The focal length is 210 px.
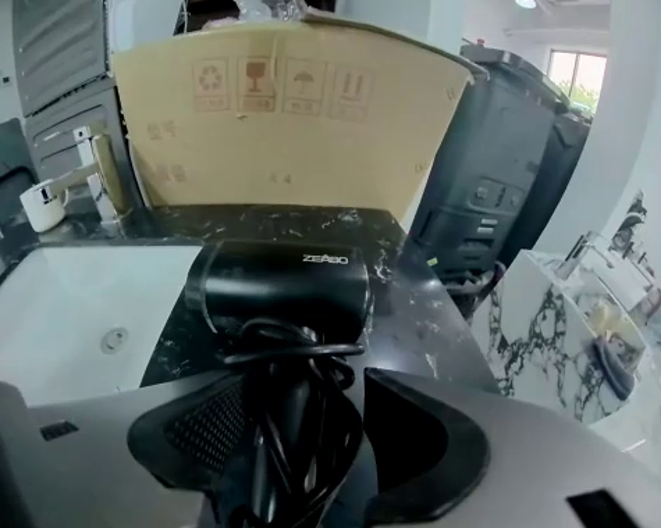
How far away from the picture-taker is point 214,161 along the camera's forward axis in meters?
0.28

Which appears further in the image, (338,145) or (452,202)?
(452,202)

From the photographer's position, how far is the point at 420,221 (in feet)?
2.53

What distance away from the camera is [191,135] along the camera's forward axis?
9.56 inches

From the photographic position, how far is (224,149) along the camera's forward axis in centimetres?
26.8

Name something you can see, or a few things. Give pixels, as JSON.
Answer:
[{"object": "black hair dryer", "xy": [281, 288]}]

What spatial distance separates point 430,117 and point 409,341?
0.30 metres

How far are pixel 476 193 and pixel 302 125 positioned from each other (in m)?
0.74

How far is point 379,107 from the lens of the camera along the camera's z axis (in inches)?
9.62

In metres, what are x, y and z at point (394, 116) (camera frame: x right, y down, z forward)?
(0.092, -0.205, 0.254)

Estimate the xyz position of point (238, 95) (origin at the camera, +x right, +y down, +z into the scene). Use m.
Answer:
(-0.115, -0.220, 0.213)

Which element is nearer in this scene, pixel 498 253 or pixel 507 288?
pixel 507 288

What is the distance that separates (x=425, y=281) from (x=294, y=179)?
0.24 metres

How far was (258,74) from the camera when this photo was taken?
0.20 metres

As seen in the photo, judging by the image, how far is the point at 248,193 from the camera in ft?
1.08

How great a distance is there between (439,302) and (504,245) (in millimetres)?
1071

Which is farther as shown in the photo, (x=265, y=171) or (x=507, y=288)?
(x=507, y=288)

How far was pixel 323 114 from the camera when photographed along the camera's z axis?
0.810ft
